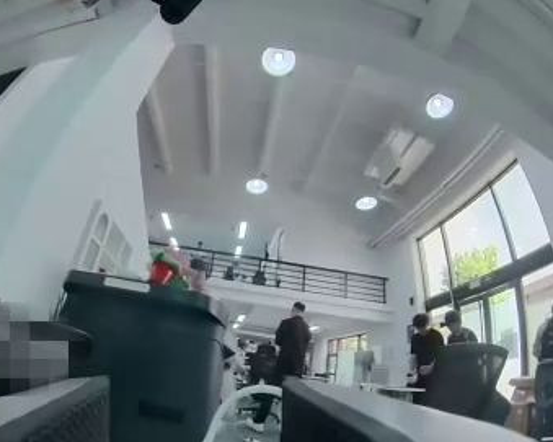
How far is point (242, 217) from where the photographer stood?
279.25 inches

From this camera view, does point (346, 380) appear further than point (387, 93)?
Yes

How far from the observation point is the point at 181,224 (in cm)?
669.7

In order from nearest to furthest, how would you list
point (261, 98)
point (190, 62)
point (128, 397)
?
point (128, 397) < point (190, 62) < point (261, 98)

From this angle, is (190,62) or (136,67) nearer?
(136,67)

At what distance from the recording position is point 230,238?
687.3 cm

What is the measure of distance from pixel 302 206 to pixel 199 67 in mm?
4605

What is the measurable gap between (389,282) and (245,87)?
6.26 metres

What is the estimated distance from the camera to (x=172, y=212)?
6.71 metres

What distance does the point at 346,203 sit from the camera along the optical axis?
778.4 cm

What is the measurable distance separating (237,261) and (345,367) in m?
4.67

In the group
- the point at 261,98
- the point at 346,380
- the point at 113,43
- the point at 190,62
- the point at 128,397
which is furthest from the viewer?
the point at 346,380

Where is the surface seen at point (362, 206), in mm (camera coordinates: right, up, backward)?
(2175, 386, -6500)

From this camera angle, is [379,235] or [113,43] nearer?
[113,43]

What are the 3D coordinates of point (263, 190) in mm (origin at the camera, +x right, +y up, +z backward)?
(-309, 775, -6306)

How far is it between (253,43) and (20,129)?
1211 mm

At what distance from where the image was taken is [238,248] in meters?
6.85

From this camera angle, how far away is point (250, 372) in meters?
3.64

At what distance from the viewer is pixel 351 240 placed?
24.966ft

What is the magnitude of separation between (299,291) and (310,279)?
489 millimetres

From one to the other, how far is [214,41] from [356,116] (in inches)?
196.77

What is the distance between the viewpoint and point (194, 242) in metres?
6.65

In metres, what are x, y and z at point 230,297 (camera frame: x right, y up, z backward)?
(-1.141, -2.018, -6.262)
